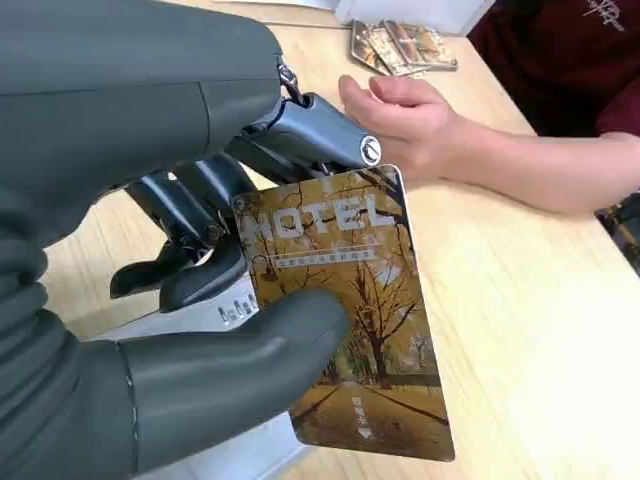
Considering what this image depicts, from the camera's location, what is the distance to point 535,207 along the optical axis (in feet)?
1.32

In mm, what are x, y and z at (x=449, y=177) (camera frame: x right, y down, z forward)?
(108, -52, 359)

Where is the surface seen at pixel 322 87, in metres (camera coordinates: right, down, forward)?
(0.002, -0.124, 0.354)

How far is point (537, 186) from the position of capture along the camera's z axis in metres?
0.37

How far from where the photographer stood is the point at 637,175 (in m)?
0.39

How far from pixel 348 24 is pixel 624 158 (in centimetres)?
28.6

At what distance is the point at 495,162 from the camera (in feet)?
1.15

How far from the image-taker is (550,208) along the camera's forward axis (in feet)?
1.31

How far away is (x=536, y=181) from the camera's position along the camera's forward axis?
369 millimetres

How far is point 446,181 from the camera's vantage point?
36.1cm

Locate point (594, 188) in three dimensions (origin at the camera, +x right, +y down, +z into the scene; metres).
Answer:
(0.250, -0.047, 0.383)

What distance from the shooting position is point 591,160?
37.3cm

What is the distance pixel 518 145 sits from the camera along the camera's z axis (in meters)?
0.36
